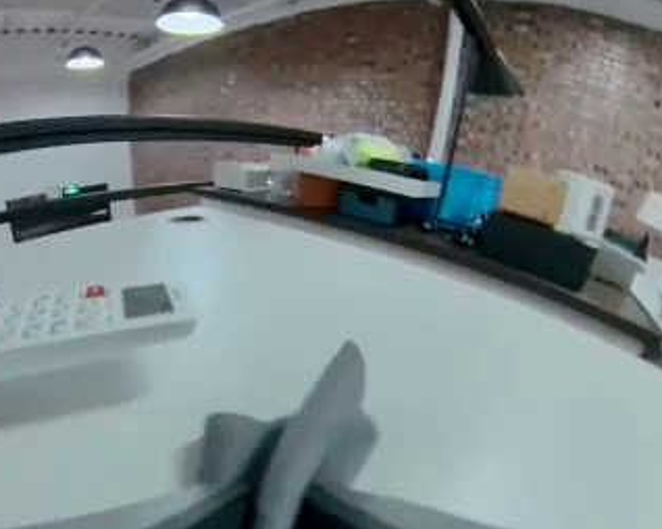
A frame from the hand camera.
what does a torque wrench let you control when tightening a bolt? It lets you control how much turning force is applied to the bolt.
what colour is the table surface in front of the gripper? The table surface is white.
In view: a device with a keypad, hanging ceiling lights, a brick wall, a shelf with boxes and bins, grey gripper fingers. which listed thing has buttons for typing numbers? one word Device
Is the point at (323, 207) set back farther from the camera than the spot seen at (288, 477)? yep
Distance between the point at (334, 353) and the spot seen at (288, 477) please
[millimeters] 121
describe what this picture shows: A grey gripper is over a pale work surface with a keypad device on the left, and behind it are a cluttered shelf and a brick wall.
Of the point at (475, 130) and the point at (361, 194), which lies nearer to the camera? point at (361, 194)
